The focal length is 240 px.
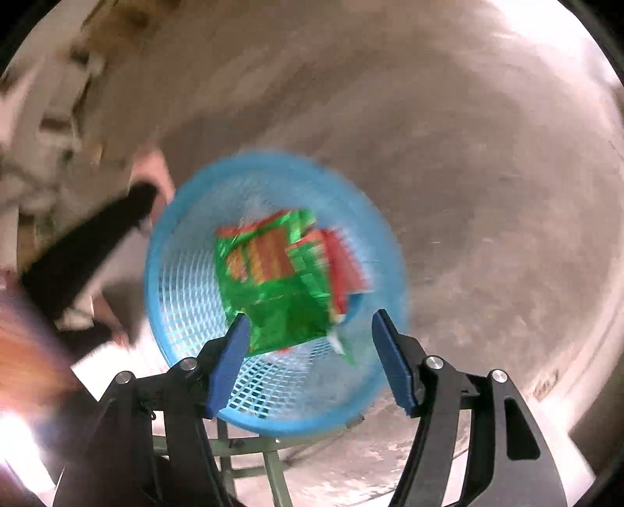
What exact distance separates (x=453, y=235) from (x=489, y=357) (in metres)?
0.23

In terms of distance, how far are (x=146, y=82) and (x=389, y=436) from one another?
1.25m

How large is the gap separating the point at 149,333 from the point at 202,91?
0.63 m

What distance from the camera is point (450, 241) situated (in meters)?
0.33

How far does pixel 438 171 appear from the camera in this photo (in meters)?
0.33

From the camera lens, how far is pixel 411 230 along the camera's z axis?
347mm

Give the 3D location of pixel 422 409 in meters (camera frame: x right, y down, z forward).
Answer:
(0.036, 0.048, 0.059)

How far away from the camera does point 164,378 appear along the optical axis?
6.4 cm

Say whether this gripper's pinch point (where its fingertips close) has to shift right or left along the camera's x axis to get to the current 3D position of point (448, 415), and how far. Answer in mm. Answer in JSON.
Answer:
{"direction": "right", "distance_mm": 38}

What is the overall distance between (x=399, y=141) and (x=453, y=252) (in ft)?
0.66

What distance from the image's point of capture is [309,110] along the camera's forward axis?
0.38 metres

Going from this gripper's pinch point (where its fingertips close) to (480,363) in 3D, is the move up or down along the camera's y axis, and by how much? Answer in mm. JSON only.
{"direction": "down", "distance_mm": 150}

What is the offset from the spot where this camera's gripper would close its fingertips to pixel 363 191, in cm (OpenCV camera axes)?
(8.4, -14.2, 23.6)

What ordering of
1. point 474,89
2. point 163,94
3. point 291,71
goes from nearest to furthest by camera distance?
1. point 474,89
2. point 291,71
3. point 163,94

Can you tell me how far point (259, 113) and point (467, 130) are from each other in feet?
1.28

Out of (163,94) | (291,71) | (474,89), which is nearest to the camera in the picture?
(474,89)

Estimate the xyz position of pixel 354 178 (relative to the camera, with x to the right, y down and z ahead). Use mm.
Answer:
(72, -129, 367)

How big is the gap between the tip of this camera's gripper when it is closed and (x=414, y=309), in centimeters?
27.9

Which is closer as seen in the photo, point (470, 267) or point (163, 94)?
point (470, 267)

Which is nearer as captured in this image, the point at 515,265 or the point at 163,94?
the point at 515,265

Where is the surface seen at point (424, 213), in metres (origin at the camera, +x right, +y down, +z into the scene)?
(0.179, -0.069, 0.340)

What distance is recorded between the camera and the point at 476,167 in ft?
1.01

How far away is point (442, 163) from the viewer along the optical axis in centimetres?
32.5

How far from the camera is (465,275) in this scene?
1.061 feet

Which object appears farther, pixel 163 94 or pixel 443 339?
pixel 163 94

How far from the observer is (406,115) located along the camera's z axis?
335 mm

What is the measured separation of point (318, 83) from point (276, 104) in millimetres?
93
